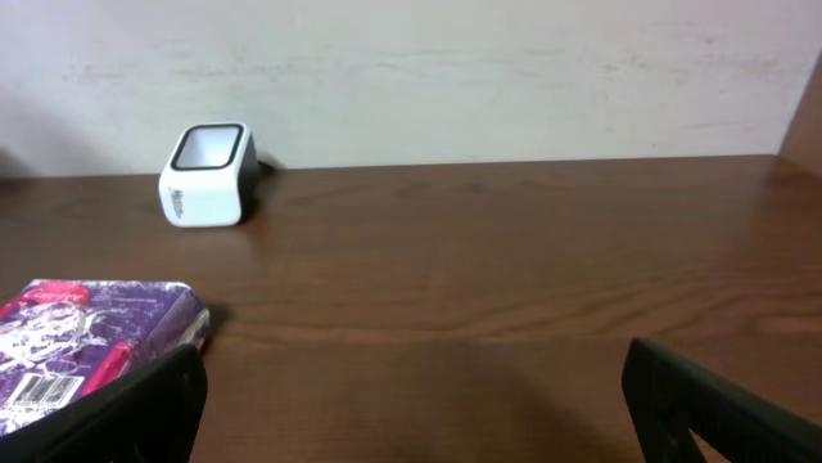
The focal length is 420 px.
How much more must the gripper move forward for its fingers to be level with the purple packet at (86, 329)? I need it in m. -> Around 0.135 metres to go.
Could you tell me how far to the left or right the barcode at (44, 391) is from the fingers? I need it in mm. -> Something like 197 millimetres left.
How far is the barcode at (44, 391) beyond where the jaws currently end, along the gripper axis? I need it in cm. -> Around 9.4 centimetres to go.
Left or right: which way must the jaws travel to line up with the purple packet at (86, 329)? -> From what I can see, left.
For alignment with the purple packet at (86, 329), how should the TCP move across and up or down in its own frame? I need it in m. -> Go 0.201 metres left and 0.092 metres down.
